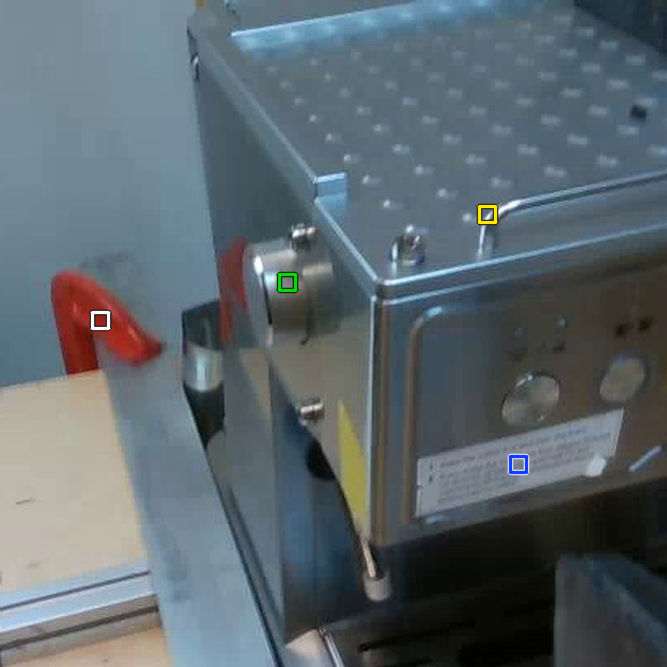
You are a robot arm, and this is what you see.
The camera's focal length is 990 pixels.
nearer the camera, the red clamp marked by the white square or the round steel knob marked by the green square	round steel knob
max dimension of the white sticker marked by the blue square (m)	0.063
